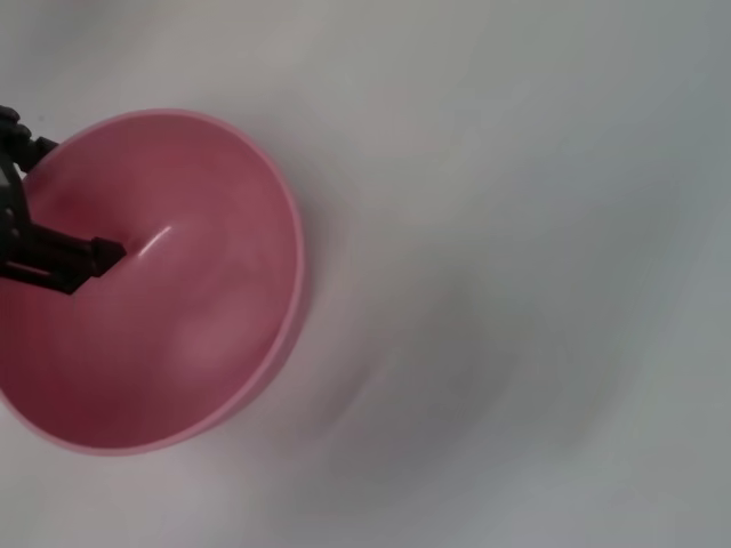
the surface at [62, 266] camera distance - 98 millimetres.
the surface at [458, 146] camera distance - 118 millimetres.
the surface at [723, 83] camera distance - 113 millimetres.
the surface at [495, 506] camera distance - 107 millimetres.
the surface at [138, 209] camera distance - 112 millimetres.
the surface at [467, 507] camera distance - 107 millimetres.
